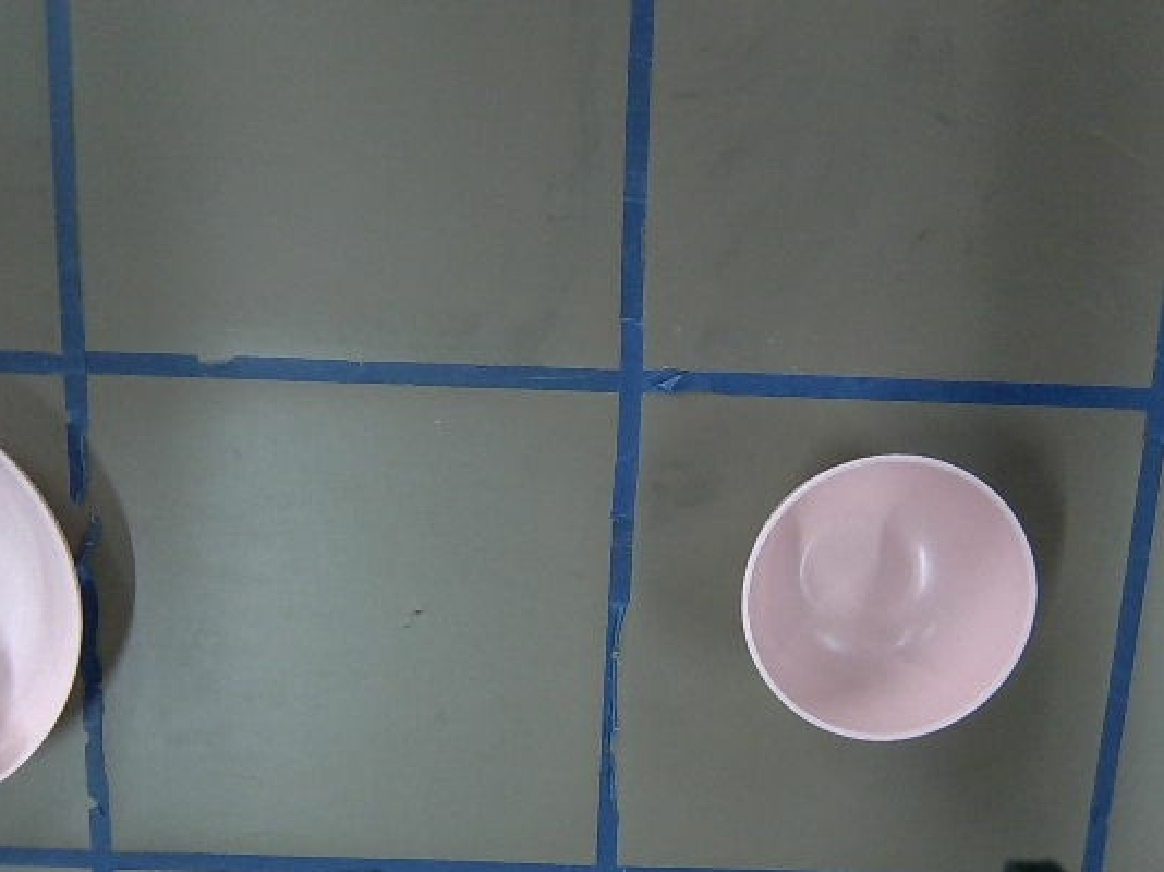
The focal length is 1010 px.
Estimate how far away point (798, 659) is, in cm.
44.9
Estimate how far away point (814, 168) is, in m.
0.43
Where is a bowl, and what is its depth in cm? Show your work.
Pixel: (892, 587)
Endpoints: (889, 456), (889, 740)
Apparent size = 740 - 456 = 284 px
Real size ≈ 11.8 cm
Depth = focal length · real size / apparent size = 1010 · 11.8 / 284 = 42.0 cm
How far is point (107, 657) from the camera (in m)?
0.47
